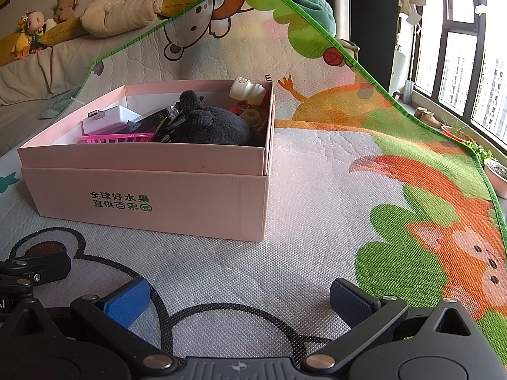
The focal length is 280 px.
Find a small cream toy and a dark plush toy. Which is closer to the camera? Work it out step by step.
Small cream toy: at (248, 91), depth ≈ 28.0 cm
Dark plush toy: at (211, 123), depth ≈ 17.8 cm
Comparison: 17.8 < 28.0
Answer: dark plush toy
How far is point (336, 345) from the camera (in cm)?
6.1
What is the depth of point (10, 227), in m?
0.192
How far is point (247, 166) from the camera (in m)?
0.151
